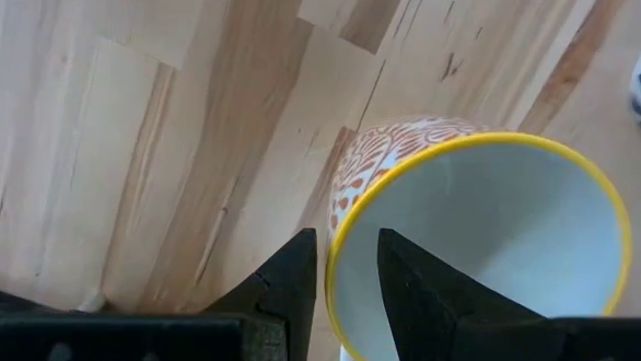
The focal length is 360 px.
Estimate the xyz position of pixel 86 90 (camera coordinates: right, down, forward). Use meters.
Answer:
(-0.122, -0.047, 0.183)

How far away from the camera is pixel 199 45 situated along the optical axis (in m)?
0.177

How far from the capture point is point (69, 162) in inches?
7.64

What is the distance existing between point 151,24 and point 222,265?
0.137 meters

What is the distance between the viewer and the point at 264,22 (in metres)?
0.175

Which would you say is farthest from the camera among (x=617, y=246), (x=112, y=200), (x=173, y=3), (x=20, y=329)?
(x=112, y=200)

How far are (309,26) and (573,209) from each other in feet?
0.450

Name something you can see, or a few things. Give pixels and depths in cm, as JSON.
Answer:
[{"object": "orange-patterned mug", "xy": [406, 158], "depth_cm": 9.3}]

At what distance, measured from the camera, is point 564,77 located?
0.184m

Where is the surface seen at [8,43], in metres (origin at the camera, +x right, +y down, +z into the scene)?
(-0.156, -0.069, 0.176)

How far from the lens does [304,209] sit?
20.4cm

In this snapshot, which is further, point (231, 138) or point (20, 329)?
point (231, 138)

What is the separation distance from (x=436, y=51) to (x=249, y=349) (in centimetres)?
17.8

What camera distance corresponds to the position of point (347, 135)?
0.192 m

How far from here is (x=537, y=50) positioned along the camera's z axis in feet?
0.592

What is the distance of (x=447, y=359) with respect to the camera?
0.063 metres

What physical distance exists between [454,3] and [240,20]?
106mm
